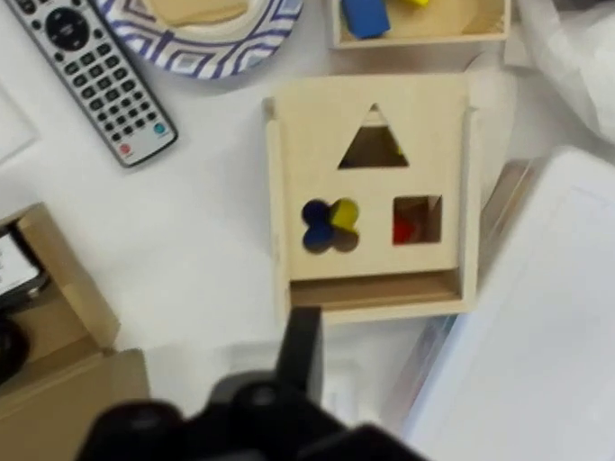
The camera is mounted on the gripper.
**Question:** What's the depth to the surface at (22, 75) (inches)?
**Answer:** 21 in

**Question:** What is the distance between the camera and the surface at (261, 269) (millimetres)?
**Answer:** 585 mm

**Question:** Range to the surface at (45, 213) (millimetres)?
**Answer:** 551 mm

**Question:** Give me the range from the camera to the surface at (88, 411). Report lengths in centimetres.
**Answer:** 52 cm

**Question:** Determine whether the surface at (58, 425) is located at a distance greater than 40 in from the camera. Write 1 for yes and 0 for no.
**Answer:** 0

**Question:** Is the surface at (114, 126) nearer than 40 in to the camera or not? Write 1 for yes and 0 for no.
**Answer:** 1

